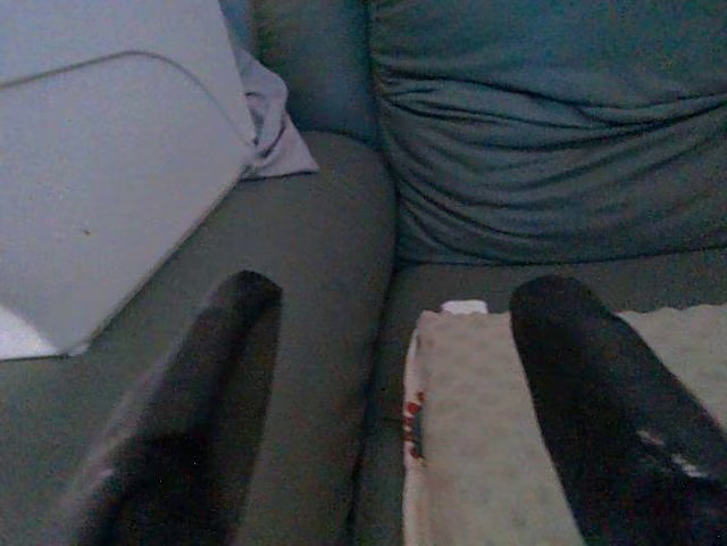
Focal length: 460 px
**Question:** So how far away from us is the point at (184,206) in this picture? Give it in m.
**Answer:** Roughly 0.355 m from the viewpoint.

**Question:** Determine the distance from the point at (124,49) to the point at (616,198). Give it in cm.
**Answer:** Around 48.1 cm, point to point.

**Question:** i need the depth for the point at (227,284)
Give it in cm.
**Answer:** Looks like 9.2 cm.

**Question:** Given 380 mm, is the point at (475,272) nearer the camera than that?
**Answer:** No.

